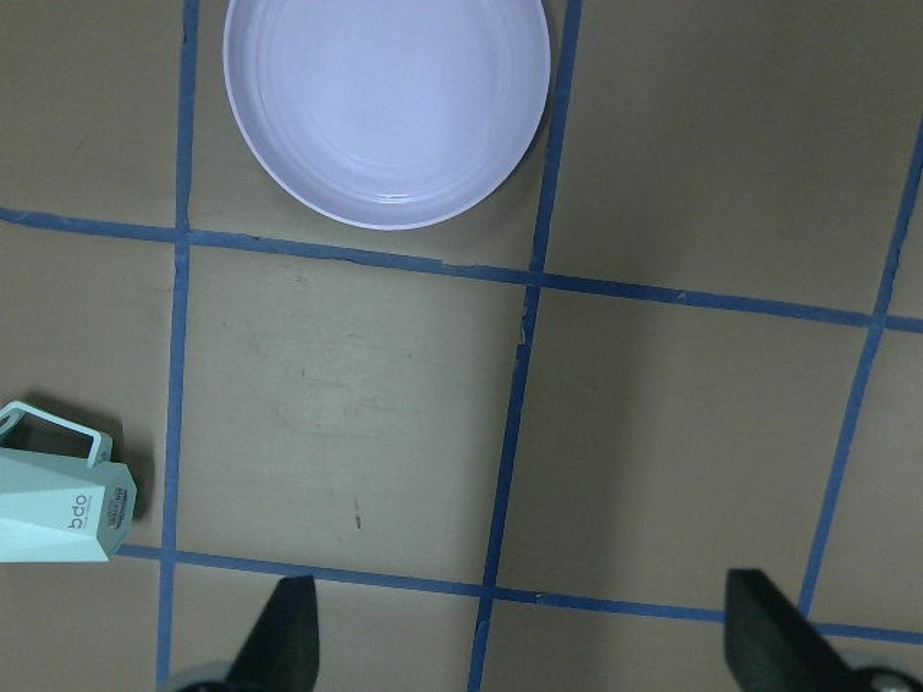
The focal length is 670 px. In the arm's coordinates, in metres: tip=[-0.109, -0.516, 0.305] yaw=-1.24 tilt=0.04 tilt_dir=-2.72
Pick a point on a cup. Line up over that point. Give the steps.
Cup: at (61, 508)
Going straight down, the gripper lands at: (484, 360)
Offset right in the picture ≈ -0.275 m
Offset up in the picture ≈ -0.082 m
Picture right, in the arm's axes = (cos(yaw), sin(yaw)) = (cos(-1.24), sin(-1.24)) = (0.325, -0.946)
Picture up, in the arm's axes = (-sin(yaw), cos(yaw)) = (0.946, 0.325)
Move = offset right * picture right + offset up * picture up = -0.275 * (0.325, -0.946) + (-0.082) * (0.946, 0.325) = (-0.167, 0.233) m
Target = tip + move = (-0.109, -0.516) + (-0.167, 0.233) = (-0.276, -0.283) m
Distance to move = sqrt((-0.167)^2 + 0.233^2) = 0.287 m
Already lined up (within 0.02 m)? 0.287 >= 0.02, so no
